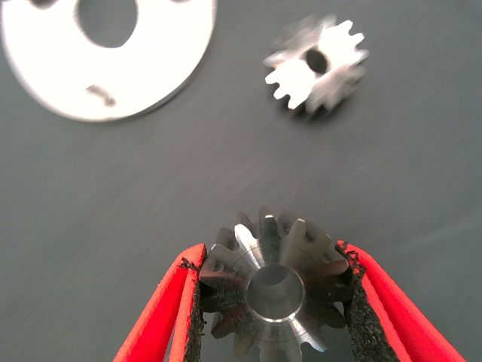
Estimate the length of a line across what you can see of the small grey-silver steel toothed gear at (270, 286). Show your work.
Physical size ≈ 4.3 cm
Endpoints: (208, 255), (344, 323)
Size in pixels = sqrt((344 - 208)^2 + (323 - 255)^2) = 152 px
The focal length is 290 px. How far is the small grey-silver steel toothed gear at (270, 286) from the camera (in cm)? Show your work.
Distance = focal length * physical size / size in pixels = 290 * 4.3 / 152 = 8.2 cm
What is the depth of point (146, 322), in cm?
6.4
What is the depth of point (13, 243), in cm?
19.5
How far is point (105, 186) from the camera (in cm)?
19.1
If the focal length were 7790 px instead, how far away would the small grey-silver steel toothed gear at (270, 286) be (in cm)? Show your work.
Distance = focal length * physical size / size in pixels = 7790 * 4.3 / 152 = 220.4 cm
